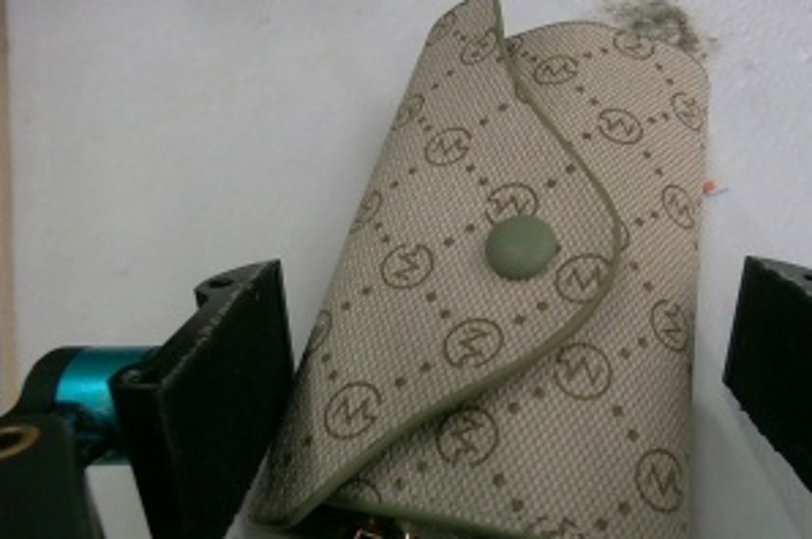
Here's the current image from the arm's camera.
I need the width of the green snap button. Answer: 1.0 cm
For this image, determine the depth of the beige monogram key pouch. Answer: 8.0 cm
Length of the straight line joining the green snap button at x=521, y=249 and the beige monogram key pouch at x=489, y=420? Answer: 2.5 cm
